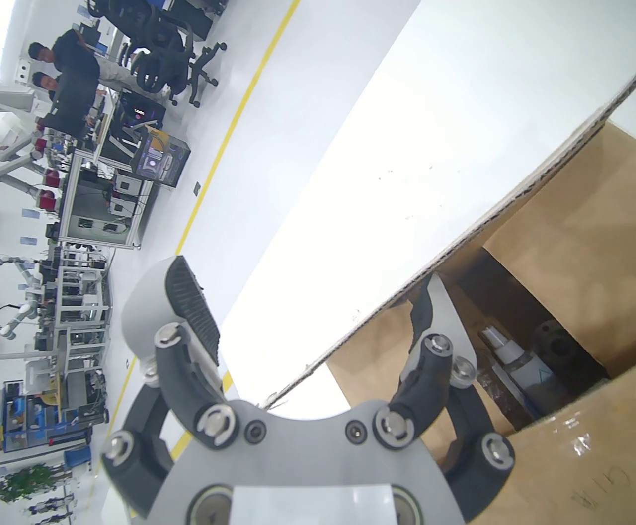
**Question:** Find the real distance, not the image one, between the white spray bottle at pixel x=507, y=355 and the surface at x=81, y=369. I need it in centimeters. Just the number.
**Answer:** 595.9

**Question:** Find the real distance, not the image one, between the surface at x=295, y=196 and the surface at x=400, y=352. I need it in centimeters. Just the number.
**Answer:** 132.3

**Question:** Find the real distance, not the image one, between the surface at x=249, y=392 and the surface at x=402, y=11. I need it in centimeters. Just the number.
**Answer:** 177.7

